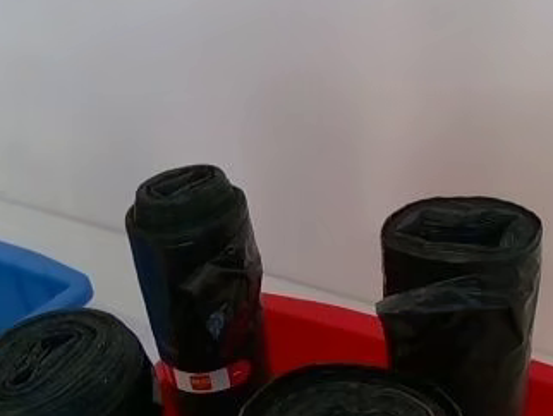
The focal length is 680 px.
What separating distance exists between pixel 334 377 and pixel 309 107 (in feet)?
0.85

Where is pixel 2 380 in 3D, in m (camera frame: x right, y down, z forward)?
(-0.061, 0.039, 0.156)

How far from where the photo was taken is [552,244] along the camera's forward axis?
342mm

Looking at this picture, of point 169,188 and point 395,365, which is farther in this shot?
point 169,188

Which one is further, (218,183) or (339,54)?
(339,54)

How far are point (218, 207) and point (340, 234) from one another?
196 mm

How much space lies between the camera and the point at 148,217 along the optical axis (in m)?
0.23

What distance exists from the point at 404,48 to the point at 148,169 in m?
0.22

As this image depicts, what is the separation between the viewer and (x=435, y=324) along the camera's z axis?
0.19 m

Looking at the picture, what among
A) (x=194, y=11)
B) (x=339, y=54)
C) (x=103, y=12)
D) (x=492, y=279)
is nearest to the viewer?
(x=492, y=279)

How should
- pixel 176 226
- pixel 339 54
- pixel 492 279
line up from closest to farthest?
1. pixel 492 279
2. pixel 176 226
3. pixel 339 54

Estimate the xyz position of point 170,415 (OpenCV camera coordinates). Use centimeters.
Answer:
(-4.4, 8.7, 28.3)

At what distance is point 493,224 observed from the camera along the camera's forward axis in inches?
7.64

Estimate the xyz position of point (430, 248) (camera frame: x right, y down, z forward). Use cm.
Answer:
(4.4, 1.2, 19.1)

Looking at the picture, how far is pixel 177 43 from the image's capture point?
418 millimetres

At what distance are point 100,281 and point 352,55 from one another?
0.25 m

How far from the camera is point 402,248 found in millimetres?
195

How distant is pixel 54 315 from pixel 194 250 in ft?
0.21

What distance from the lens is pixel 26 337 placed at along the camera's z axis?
0.543ft

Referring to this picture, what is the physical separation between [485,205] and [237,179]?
0.26 meters

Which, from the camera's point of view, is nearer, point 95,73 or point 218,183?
point 218,183

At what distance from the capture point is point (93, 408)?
152 millimetres

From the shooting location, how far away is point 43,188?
56.3cm
